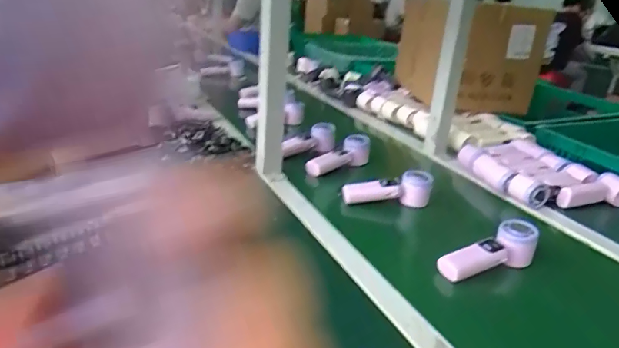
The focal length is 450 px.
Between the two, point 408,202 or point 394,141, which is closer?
point 408,202

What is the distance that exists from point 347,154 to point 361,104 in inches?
22.23

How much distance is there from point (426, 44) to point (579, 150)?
57.1 cm

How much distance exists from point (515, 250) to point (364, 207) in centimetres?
28.3

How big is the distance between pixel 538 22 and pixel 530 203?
0.639m

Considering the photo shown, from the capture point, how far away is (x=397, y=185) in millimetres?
850

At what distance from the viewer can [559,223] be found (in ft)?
2.696

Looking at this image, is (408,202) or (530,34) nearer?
(408,202)

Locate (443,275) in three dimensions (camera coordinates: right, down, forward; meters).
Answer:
(0.190, 0.144, 0.628)

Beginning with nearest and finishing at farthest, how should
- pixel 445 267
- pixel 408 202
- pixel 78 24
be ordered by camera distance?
pixel 445 267, pixel 78 24, pixel 408 202

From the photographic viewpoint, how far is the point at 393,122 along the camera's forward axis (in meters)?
1.327

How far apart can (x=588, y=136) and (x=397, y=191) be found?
1122mm

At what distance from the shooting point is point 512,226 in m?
0.687

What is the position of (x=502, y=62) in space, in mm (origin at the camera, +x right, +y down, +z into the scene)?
(547, -315, 1253)

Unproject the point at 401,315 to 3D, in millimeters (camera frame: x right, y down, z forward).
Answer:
(116, 177, 555)

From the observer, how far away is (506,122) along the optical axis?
126.2cm

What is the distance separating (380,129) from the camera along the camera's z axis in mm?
1374

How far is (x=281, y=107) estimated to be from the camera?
3.028 feet

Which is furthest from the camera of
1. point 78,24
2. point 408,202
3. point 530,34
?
point 530,34

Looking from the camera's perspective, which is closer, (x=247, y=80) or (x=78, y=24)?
(x=78, y=24)

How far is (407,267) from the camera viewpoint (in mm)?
1113

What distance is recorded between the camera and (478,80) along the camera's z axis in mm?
1253

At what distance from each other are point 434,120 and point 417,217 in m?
0.244
